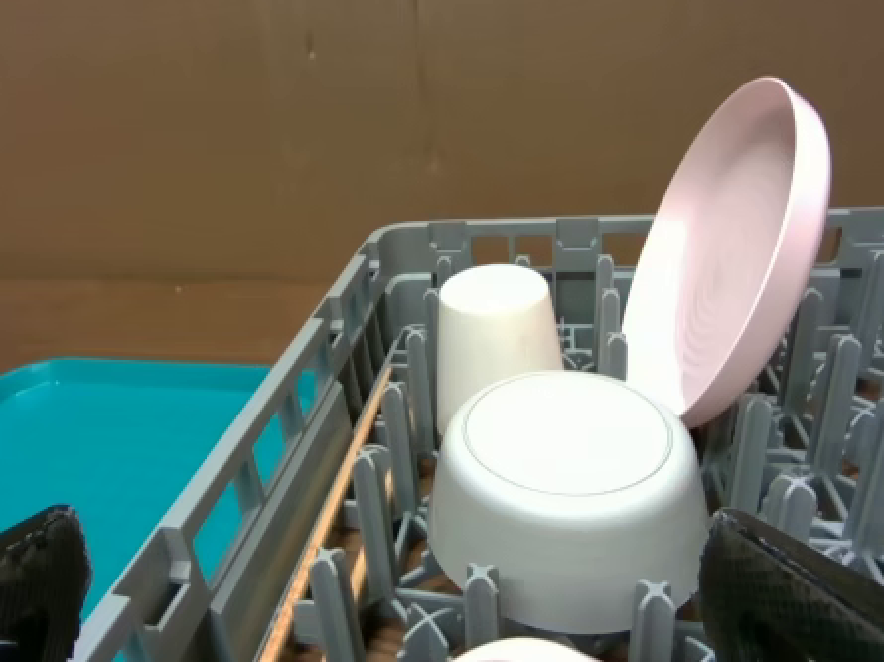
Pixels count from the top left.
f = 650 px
**Say how far the tool tip is from the teal tray at (82, 434). Give it in centimeters.**
approx. 43.6 centimetres

